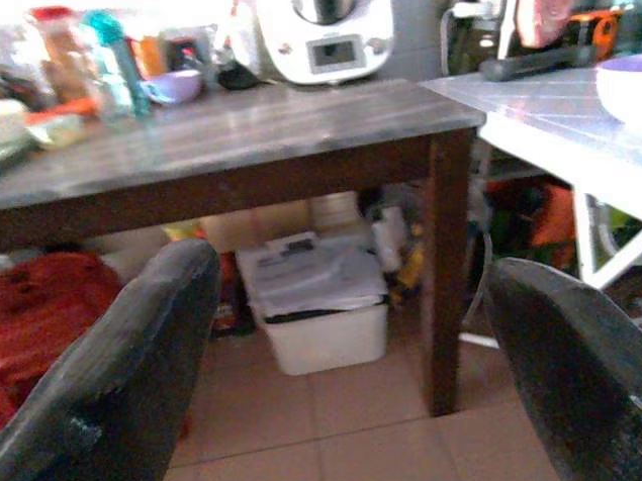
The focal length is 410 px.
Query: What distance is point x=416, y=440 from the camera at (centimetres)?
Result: 90.4
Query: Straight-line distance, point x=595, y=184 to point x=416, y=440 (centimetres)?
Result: 72.2
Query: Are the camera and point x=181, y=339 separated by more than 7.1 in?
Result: no
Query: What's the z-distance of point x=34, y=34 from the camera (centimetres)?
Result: 93.4
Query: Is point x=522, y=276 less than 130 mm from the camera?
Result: yes
